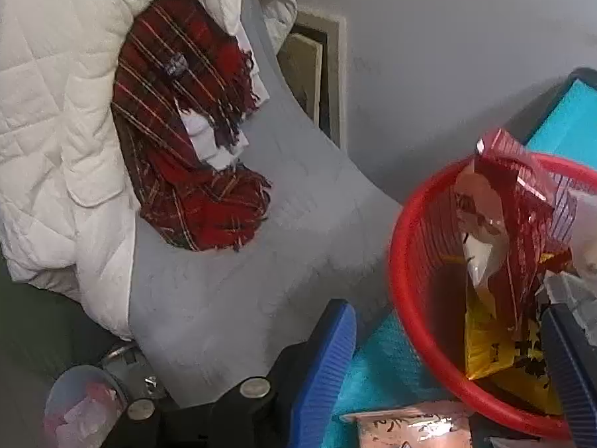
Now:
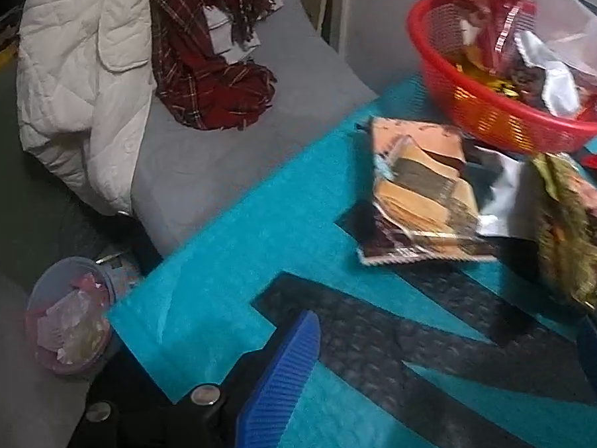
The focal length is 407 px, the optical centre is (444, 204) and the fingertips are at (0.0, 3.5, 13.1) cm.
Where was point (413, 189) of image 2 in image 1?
out of view
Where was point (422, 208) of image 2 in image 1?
out of view
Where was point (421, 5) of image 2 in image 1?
[411, 209]
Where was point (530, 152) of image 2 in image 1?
[555, 441]
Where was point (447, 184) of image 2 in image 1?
out of view
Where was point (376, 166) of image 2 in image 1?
out of view
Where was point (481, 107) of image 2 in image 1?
[490, 412]
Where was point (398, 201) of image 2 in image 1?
out of view
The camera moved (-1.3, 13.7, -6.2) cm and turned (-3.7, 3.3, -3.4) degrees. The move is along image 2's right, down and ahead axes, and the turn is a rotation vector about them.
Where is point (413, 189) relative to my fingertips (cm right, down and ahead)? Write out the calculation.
Same point in image 1: out of view, so can't triangulate
Depth ≈ 20.8 cm
Right of the camera = (x - centre x) × depth / focal length = (413 - 444) × 20.8 / 407 = -1.6 cm
Down from the camera = (y - centre y) × depth / focal length = (189 - 204) × 20.8 / 407 = -0.8 cm
From the fingertips = (right, down, depth) - fingertips = (-1.6, -0.8, 20.8) - (0.0, 3.5, 13.1) = (-1.6, -4.3, 7.7) cm
Between the fingers? no
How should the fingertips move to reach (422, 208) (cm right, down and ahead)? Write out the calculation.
Same point in image 1: out of view, so can't triangulate
Depth ≈ 20.2 cm
Right of the camera = (x - centre x) × depth / focal length = (422 - 444) × 20.2 / 407 = -1.1 cm
Down from the camera = (y - centre y) × depth / focal length = (208 - 204) × 20.2 / 407 = 0.2 cm
From the fingertips = (right, down, depth) - fingertips = (-1.1, 0.2, 20.2) - (0.0, 3.5, 13.1) = (-1.1, -3.3, 7.1) cm
Between the fingers? no
